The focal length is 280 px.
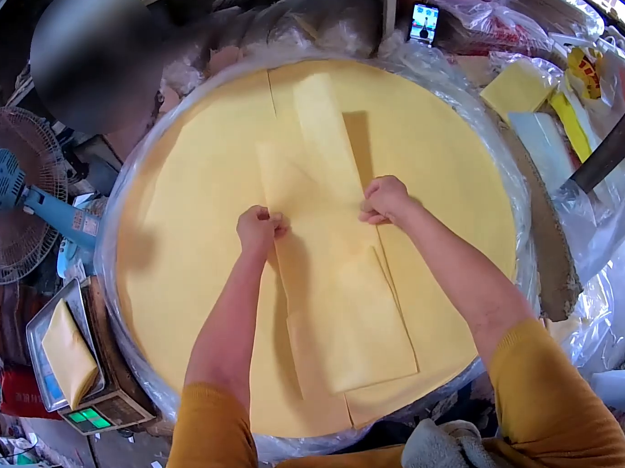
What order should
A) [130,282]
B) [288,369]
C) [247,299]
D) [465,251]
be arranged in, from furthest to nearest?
1. [130,282]
2. [288,369]
3. [247,299]
4. [465,251]

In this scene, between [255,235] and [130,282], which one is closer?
[255,235]

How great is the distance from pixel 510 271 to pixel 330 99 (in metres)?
0.477

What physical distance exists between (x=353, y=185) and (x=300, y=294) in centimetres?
21.8

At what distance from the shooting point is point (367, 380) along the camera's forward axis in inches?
15.74

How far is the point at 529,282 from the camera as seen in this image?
0.395 meters

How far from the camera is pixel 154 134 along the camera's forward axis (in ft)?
1.997

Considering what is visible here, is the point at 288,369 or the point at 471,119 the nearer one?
the point at 288,369

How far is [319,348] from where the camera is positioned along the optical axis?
429mm

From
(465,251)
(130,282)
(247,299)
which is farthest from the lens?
(130,282)

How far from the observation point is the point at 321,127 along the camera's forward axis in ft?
1.682

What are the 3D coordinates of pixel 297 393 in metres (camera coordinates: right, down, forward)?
(-0.028, 0.259, 0.403)

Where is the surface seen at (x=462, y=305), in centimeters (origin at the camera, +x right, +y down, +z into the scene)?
(17.8, 8.6, 29.1)

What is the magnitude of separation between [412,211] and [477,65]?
0.511m

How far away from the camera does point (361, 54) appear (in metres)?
0.623

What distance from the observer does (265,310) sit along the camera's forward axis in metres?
0.472

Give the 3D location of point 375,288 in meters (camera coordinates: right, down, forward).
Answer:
(0.106, 0.094, 0.460)

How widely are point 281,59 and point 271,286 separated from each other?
1.886 feet

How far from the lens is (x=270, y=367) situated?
426mm

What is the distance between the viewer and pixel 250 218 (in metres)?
0.458

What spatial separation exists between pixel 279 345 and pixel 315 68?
626 mm

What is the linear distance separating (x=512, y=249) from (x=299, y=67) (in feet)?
2.116
